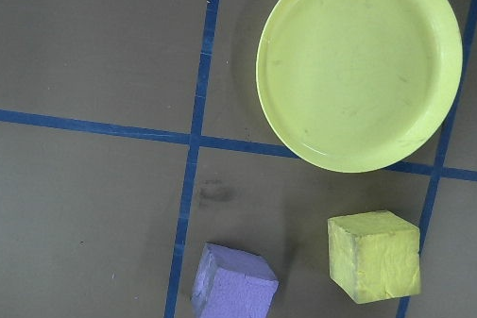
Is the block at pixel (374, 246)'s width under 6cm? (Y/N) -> N
